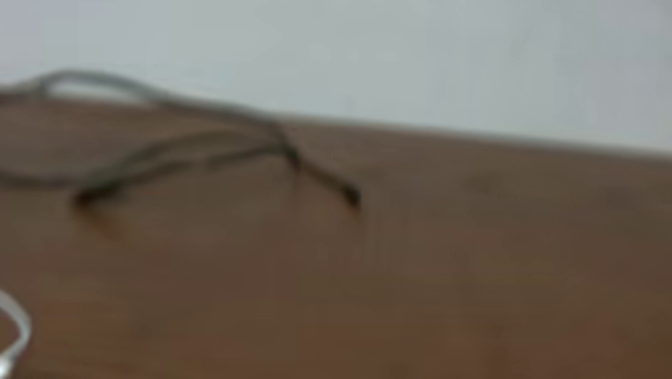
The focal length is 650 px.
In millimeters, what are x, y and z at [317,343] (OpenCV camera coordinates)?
(-9, 84, 354)

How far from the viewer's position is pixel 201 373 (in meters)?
0.332

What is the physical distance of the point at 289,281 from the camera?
40.2cm

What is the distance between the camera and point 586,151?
23.01 inches

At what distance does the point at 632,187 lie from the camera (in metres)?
0.526

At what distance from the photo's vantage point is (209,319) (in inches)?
14.57

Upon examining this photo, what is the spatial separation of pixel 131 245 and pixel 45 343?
0.312 feet

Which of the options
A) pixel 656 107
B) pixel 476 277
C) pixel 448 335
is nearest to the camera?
pixel 448 335

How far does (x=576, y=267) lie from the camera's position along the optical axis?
0.420m

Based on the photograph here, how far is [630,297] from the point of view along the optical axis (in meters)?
0.391

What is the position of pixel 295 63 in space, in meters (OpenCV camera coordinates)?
(-0.033, -0.113, 0.608)

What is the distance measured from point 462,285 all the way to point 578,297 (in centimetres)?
7.4

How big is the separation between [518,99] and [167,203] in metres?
0.318

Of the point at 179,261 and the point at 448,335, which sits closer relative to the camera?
the point at 448,335

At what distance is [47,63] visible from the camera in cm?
64.7

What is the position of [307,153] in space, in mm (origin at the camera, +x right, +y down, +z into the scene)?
(-21, -29, 558)

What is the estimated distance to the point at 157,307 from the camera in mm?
378

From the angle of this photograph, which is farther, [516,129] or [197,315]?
[516,129]

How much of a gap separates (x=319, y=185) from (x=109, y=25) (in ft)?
0.850

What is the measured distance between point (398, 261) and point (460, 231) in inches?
2.43

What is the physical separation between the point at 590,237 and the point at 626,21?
0.694 ft

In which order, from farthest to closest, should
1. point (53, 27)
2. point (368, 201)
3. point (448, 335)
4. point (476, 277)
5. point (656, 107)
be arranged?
point (53, 27) → point (656, 107) → point (368, 201) → point (476, 277) → point (448, 335)

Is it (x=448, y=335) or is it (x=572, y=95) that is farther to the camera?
(x=572, y=95)
